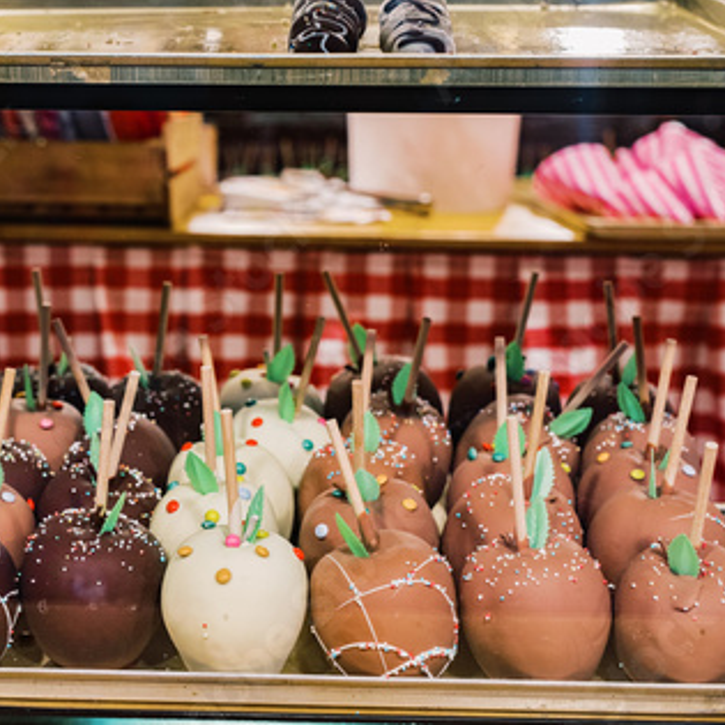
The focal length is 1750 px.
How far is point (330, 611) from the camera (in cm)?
92.6
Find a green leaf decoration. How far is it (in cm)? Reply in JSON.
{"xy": [539, 500], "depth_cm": 94.6}
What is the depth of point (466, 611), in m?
0.94
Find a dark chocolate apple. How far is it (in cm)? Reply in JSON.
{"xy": [93, 588], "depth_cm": 93.0}
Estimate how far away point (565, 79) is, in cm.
84.4
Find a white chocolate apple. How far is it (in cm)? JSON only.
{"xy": [235, 601], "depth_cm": 91.3}
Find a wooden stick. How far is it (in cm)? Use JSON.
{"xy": [516, 484], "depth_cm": 92.0}
